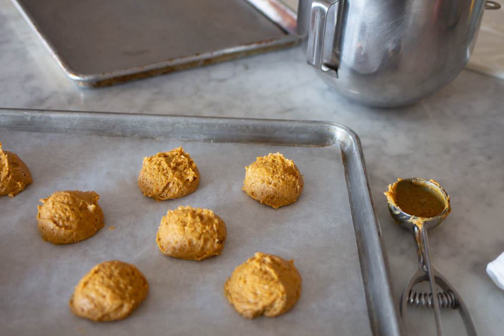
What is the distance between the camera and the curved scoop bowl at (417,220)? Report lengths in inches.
about 18.8 in
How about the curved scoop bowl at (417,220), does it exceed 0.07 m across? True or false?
false
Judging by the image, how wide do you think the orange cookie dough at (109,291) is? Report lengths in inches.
about 2.1 in
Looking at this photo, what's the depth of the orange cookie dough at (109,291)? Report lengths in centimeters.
about 43.5 cm
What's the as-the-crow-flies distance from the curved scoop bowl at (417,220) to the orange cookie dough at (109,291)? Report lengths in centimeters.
about 21.9 cm
